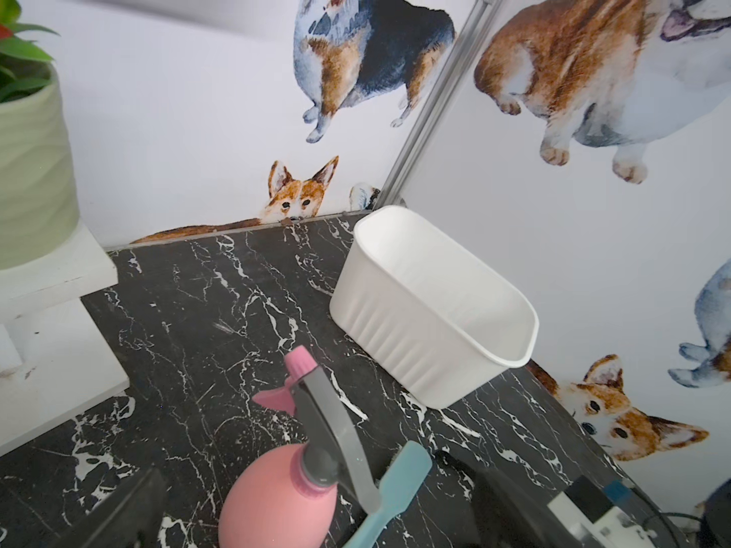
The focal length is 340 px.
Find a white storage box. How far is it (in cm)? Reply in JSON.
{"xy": [443, 322], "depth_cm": 35.9}
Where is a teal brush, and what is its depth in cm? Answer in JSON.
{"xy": [399, 485], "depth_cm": 35.1}
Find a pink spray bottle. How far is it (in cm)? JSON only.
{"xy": [281, 499], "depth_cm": 21.2}
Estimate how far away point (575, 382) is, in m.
0.579
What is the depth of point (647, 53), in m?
0.442
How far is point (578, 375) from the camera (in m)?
0.574
